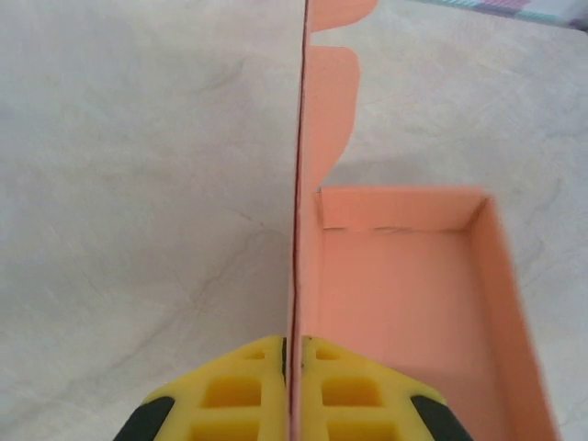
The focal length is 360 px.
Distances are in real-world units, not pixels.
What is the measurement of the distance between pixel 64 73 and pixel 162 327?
18.4 centimetres

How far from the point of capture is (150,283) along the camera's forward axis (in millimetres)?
210

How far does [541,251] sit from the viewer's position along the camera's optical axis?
33.0cm

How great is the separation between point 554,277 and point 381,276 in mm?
197

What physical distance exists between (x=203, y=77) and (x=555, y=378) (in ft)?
1.186

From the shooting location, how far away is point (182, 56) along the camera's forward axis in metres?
0.282

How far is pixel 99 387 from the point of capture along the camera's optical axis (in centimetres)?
18.3

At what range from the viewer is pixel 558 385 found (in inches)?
10.93

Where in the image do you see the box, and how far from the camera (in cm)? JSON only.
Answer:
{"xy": [404, 294], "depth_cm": 23.4}

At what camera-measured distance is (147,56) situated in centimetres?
27.1

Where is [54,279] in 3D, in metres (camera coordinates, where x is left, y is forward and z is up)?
(0.127, 0.195, -0.032)

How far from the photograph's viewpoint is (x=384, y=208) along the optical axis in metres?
0.235

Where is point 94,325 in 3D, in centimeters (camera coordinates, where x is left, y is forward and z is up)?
(10.5, 19.2, -5.6)

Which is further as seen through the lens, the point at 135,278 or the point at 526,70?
the point at 526,70

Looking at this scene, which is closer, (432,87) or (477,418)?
(477,418)

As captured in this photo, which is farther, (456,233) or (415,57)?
(415,57)

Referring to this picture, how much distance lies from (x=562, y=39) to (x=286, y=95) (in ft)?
1.570

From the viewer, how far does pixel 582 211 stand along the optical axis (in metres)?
0.374
